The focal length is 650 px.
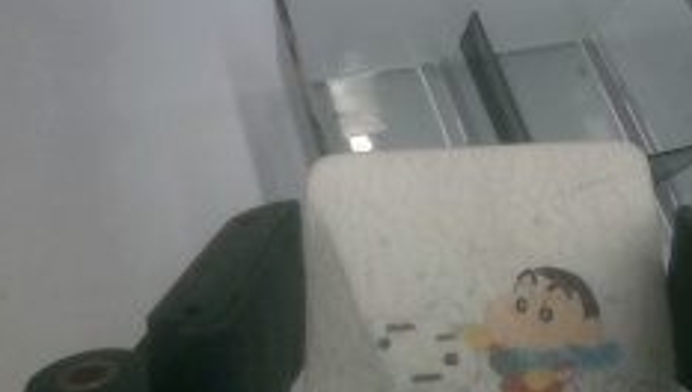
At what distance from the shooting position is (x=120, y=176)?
19.4 cm

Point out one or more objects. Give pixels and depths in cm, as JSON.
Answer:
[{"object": "white square tile", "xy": [488, 331], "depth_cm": 8.4}]

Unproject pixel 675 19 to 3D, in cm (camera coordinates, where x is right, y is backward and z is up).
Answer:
(10.5, -19.4, 5.6)

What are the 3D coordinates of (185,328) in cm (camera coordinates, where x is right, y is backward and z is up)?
(-1.6, -6.7, -1.3)

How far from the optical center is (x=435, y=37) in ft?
0.664

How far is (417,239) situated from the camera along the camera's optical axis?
0.088 meters

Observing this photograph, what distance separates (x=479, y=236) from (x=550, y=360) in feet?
0.063

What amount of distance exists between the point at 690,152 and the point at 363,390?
148 mm

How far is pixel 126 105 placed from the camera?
20.3cm

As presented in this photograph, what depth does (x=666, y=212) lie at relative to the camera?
196 millimetres

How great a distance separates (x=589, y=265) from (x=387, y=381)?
3.1 cm

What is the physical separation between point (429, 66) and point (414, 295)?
0.142 meters

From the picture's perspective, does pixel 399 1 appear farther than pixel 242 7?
No

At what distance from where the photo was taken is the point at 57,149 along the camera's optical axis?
0.196 m

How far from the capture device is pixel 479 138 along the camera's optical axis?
0.205 meters

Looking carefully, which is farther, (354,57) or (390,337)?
(354,57)

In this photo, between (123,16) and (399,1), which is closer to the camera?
(399,1)

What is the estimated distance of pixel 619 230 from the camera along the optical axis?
0.281ft
